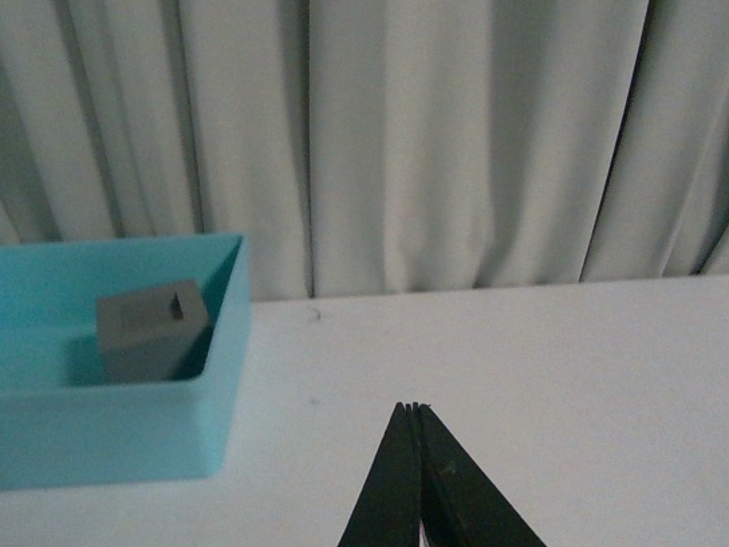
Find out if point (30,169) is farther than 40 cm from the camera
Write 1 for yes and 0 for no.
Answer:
1
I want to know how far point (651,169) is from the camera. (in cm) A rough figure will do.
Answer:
Depth: 56 cm.
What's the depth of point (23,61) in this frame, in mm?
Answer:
Close to 455 mm.
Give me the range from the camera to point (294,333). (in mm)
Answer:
Roughly 571 mm.
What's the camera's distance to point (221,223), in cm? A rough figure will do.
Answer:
Its depth is about 56 cm.
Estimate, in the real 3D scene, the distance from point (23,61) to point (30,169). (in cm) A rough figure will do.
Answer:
The distance is about 11 cm.
